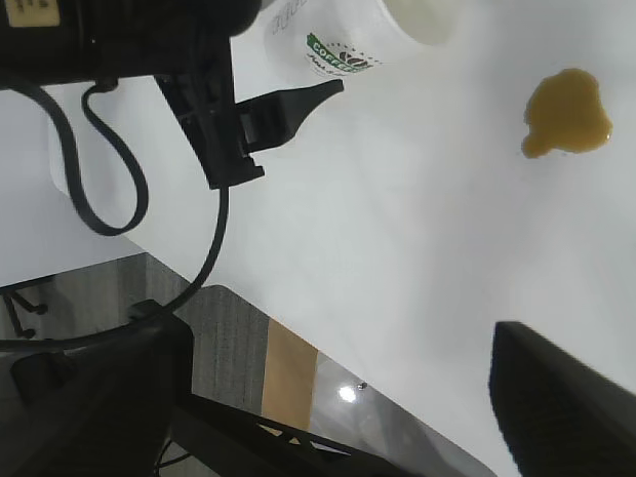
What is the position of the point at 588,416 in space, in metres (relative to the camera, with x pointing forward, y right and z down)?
(0.083, 0.042, 0.028)

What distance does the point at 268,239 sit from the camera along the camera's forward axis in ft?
1.520

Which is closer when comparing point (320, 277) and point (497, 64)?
point (497, 64)

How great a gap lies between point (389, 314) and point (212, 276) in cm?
20.2

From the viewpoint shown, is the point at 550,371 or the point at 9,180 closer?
the point at 550,371

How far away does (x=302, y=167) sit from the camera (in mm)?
424

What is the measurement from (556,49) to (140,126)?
41.5cm

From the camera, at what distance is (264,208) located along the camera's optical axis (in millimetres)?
460

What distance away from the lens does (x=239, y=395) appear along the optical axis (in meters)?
1.915

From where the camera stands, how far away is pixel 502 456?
0.359 meters

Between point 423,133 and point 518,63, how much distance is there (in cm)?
7.2

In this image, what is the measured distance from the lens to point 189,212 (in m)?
0.528

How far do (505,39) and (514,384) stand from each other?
258 millimetres

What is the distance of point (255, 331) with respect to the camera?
1.790 metres

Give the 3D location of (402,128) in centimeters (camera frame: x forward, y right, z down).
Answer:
(36.1, 5.8, -7.6)

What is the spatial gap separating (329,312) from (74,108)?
423 millimetres

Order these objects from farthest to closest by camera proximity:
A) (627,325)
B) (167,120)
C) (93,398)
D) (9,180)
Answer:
(9,180) > (167,120) > (627,325) > (93,398)

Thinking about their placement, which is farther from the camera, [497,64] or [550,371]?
[497,64]

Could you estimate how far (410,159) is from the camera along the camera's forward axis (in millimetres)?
361

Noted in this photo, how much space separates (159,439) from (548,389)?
7.9cm

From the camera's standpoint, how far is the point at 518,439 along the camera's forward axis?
109mm

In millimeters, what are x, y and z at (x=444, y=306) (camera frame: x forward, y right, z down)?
(365, 88, 47)

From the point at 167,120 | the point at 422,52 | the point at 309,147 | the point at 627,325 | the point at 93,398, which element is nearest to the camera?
the point at 93,398
